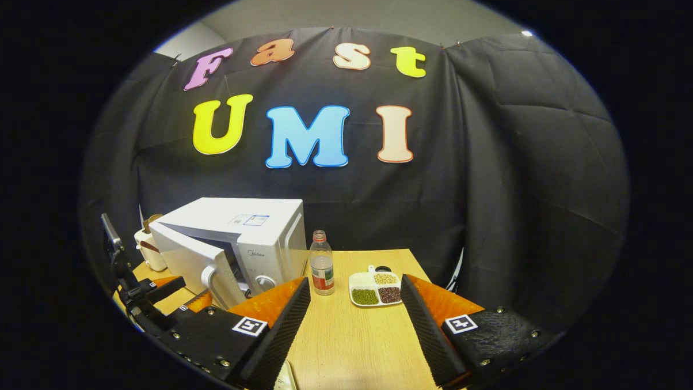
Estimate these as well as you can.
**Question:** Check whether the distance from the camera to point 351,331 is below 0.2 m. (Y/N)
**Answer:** N

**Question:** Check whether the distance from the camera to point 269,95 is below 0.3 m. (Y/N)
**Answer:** N

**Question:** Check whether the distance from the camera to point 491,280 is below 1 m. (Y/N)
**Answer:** Y

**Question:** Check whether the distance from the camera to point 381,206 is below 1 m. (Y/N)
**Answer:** Y

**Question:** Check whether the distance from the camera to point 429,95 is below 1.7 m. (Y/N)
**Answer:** Y

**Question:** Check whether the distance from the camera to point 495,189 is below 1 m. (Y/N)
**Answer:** Y

